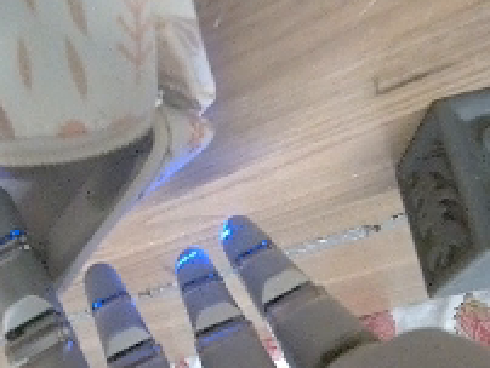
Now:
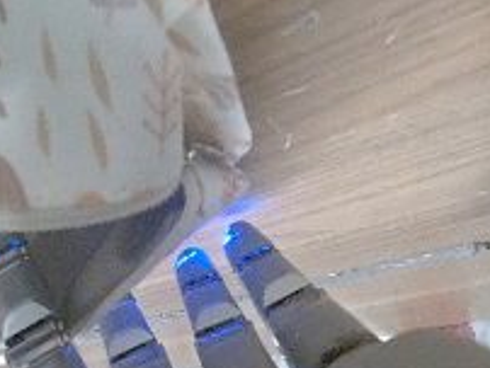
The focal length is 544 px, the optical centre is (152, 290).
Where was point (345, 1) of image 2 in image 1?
out of view
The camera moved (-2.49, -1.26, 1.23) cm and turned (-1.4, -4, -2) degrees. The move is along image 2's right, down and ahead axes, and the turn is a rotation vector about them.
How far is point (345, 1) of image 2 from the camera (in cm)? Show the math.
Same point in image 1: out of view, so can't triangulate
Depth ≈ 11.0 cm
